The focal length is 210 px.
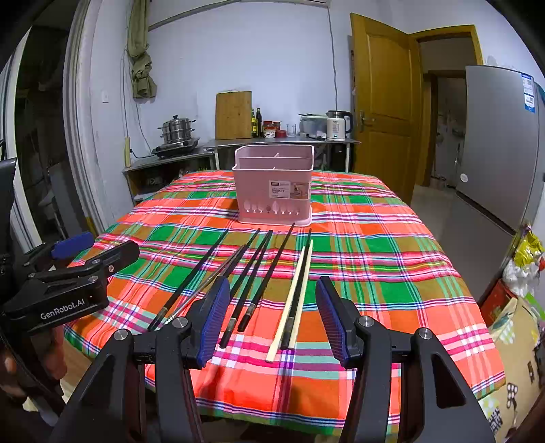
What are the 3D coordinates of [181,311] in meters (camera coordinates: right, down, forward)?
(-0.111, 0.103, 0.231)

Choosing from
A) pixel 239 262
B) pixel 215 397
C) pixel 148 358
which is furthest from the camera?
pixel 239 262

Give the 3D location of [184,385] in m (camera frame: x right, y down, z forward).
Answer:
(-0.026, 0.047, 0.046)

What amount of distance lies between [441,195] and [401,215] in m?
3.146

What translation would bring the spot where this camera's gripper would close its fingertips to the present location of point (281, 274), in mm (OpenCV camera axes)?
(14, 27, 156)

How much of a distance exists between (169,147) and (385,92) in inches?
71.94

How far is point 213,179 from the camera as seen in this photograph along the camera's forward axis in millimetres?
680

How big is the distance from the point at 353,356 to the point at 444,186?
398.9 centimetres

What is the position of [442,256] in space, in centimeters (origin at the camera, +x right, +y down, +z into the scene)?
(30.3, 4.8, 27.6)

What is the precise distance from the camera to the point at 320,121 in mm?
1549

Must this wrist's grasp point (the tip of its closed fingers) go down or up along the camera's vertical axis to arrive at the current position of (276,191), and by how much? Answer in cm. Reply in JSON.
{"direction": "up", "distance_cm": 10.3}

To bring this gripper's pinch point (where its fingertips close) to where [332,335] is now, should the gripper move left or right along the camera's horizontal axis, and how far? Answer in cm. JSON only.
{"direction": "right", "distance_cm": 2.6}

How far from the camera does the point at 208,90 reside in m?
1.500

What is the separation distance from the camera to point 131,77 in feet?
3.719

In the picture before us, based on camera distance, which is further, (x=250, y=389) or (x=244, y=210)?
(x=244, y=210)

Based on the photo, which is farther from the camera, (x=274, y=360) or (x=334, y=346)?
(x=274, y=360)

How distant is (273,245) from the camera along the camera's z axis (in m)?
0.347

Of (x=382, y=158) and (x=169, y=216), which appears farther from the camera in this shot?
(x=382, y=158)

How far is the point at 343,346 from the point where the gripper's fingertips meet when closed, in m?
0.068

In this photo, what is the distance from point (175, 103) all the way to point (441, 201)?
342.7cm

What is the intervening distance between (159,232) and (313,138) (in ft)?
4.946

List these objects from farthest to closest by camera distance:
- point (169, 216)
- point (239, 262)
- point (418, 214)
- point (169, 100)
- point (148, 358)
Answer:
point (418, 214), point (169, 100), point (169, 216), point (239, 262), point (148, 358)

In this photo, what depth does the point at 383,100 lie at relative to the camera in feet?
4.509

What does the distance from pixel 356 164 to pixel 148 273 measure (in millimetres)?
1747

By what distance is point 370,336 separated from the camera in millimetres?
66

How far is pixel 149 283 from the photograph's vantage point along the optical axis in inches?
10.53

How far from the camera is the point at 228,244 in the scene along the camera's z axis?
13.84 inches
